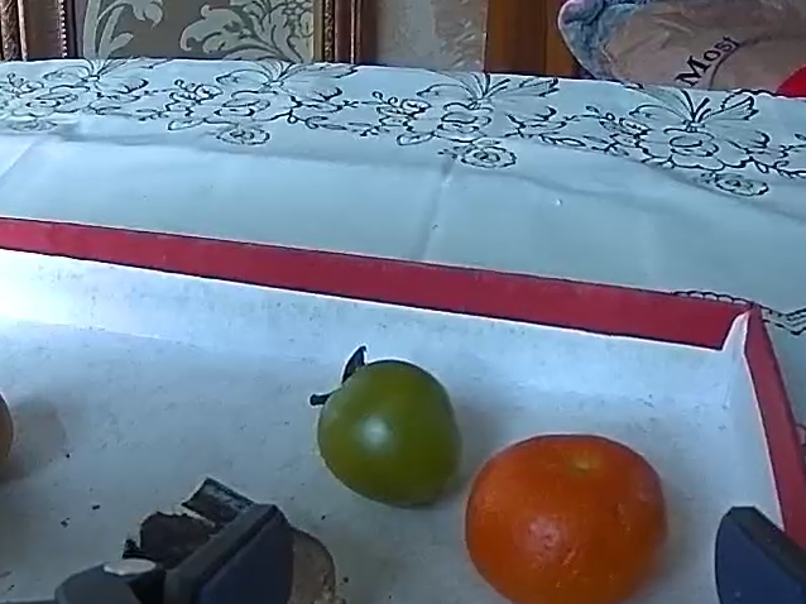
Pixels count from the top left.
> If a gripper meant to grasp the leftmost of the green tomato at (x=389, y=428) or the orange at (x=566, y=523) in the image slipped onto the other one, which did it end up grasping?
the orange
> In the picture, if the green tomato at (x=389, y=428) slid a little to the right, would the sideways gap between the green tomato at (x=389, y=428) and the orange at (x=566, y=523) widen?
no
